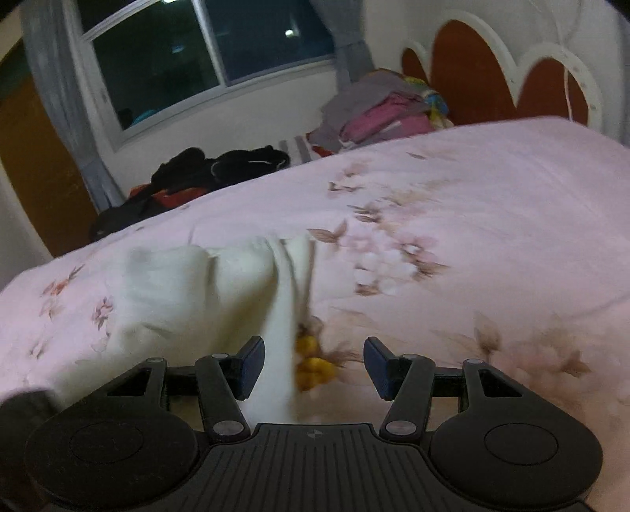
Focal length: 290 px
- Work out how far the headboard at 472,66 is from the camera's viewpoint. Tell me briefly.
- About 34.3 in from the camera.
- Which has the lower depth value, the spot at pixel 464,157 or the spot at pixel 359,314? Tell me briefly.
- The spot at pixel 359,314, I think.
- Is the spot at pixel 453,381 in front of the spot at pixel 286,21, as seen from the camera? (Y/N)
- Y
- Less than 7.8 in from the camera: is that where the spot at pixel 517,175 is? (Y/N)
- N
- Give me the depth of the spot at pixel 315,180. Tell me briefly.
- The spot at pixel 315,180 sits about 17.4 in away.
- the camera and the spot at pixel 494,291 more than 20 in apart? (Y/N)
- N
